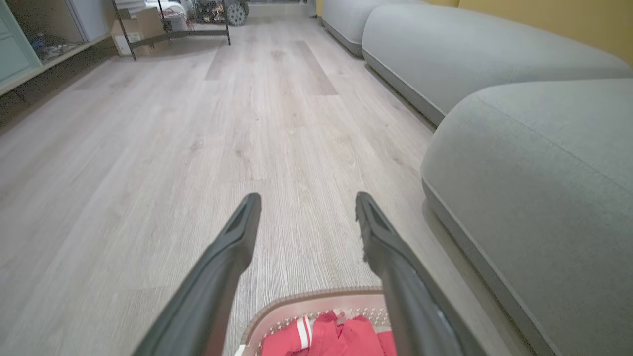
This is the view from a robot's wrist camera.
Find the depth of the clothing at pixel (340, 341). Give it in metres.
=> Approximately 0.343 m.
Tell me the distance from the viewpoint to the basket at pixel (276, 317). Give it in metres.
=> Approximately 0.350 m.
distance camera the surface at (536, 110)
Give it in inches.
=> Approximately 15.5 in.
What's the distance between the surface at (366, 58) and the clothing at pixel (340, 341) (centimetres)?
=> Approximately 155.3 cm.
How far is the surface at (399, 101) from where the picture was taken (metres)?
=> Approximately 1.215 m.
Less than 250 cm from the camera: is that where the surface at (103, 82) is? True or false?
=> True.
